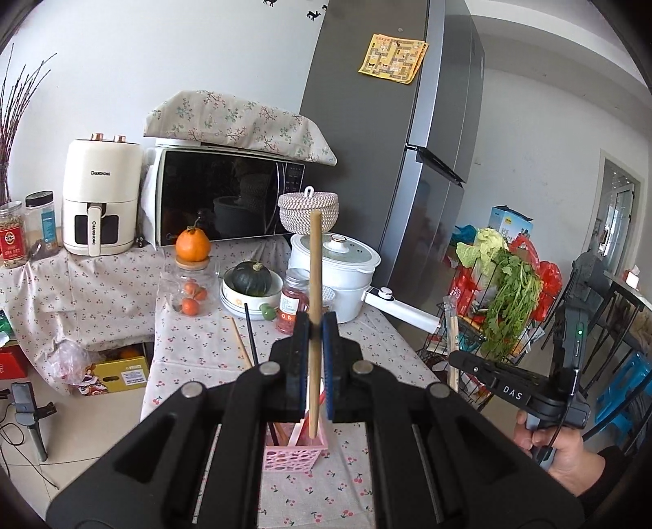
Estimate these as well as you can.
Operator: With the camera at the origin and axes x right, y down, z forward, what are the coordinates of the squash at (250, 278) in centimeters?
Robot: (-15.1, 5.1, 56.7)
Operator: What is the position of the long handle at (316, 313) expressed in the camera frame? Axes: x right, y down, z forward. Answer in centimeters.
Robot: (0.0, 2.8, 12.1)
